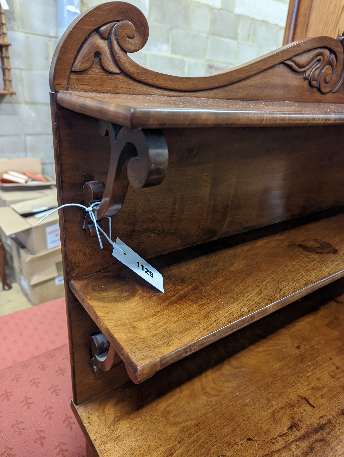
For this image, is the camera closer to point <301, 275> or not, when compared with the scrolled bracket support at <126, 168>? Return a boolean.
False
How far back from the lens is point <99, 316>? (in metres) Tell me briefly.
Estimated at 0.510 meters.
What's the distance to point <93, 185> from the camera position? (in metres) Tell me briefly.
About 0.543 meters from the camera.
Point <266, 96> is how far from the camera? (in metres) Tell me briefly.
Point <266, 96> sits about 0.642 meters away.
If I drew a straight line from point <266, 96> to the scrolled bracket support at <126, 168>, how long would it be? (in metres) Tell me briefly.
~0.296 meters
Now find how far point <93, 185> is from point <99, 316>. (in metres) Tell me briefly.
Looks like 0.166 meters.
